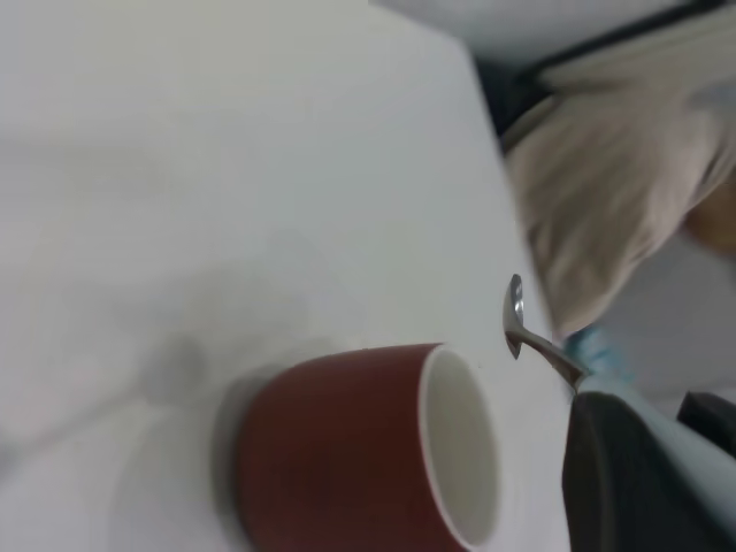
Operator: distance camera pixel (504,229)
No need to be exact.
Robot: 755 millimeters.
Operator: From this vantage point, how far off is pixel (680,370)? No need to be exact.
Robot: 1551 millimeters.
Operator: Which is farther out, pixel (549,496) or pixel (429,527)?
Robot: Pixel (549,496).
